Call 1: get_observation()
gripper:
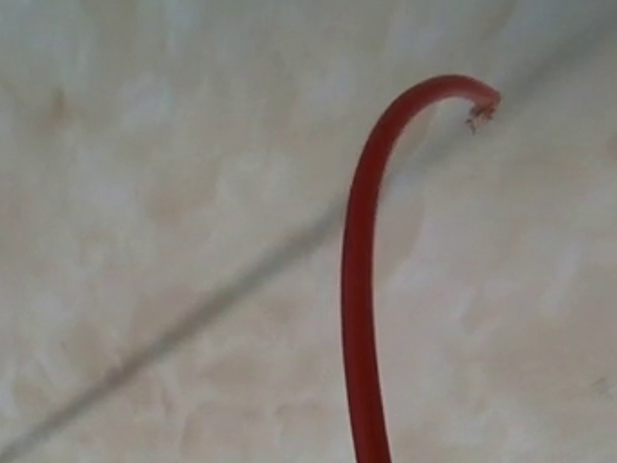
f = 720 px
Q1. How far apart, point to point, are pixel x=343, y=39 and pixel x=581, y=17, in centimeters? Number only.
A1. 5.7

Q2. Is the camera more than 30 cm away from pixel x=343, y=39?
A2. No

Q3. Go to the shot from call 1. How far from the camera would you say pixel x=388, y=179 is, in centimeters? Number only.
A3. 18.0

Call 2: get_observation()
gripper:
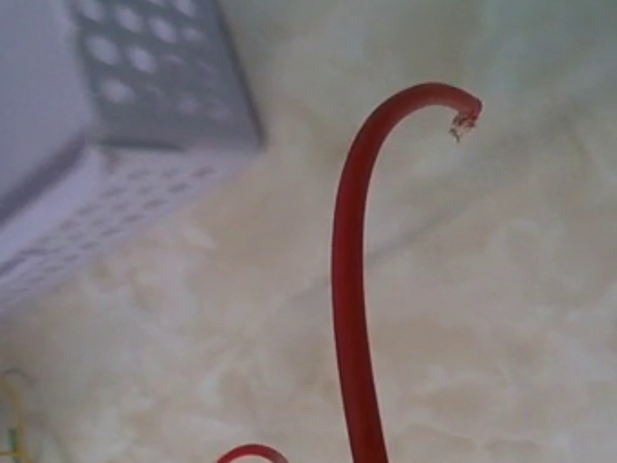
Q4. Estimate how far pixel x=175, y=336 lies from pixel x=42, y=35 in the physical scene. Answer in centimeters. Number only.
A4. 16.0

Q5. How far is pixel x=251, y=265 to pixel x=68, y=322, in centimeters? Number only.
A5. 12.7

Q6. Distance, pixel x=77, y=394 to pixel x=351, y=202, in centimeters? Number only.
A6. 32.3

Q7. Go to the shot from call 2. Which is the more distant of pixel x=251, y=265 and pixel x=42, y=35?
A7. pixel x=42, y=35

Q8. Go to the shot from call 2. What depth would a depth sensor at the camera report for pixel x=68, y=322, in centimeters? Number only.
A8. 36.9

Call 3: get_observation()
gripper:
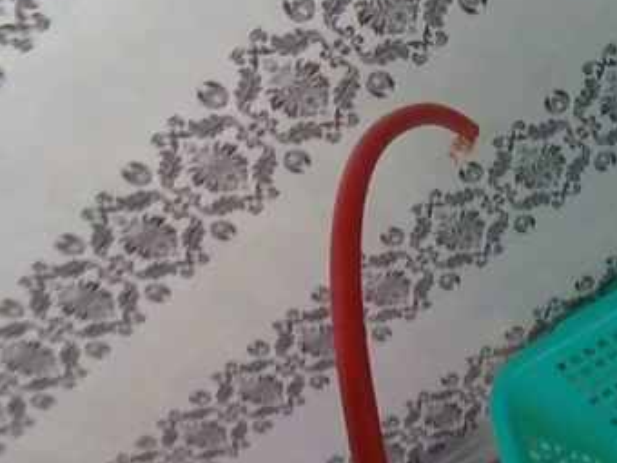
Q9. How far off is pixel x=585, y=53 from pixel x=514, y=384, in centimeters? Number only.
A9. 21.5

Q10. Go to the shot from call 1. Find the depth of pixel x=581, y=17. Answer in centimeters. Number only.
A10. 14.8

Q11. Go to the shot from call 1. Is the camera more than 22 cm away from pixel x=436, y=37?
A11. No

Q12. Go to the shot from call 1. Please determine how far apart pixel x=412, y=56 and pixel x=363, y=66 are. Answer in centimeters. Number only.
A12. 1.3

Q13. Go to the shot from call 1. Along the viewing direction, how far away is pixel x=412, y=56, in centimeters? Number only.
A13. 16.9

